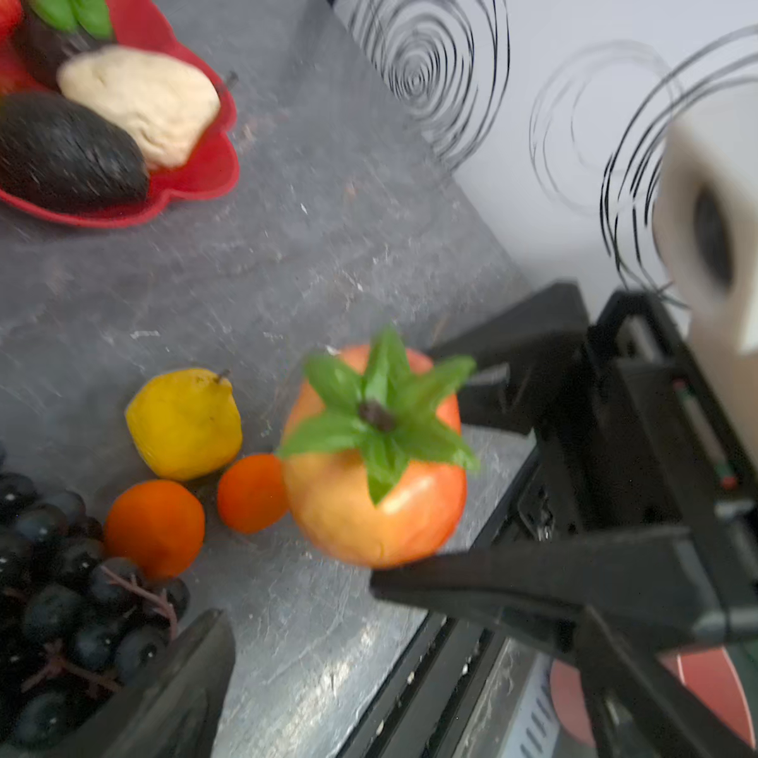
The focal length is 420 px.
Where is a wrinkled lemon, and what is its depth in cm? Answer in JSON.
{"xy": [184, 419], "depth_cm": 20.9}
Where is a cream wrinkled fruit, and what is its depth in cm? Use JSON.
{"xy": [151, 93], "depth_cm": 26.8}
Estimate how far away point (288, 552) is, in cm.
25.6
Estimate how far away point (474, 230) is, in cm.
62.0
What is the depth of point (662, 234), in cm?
8.6
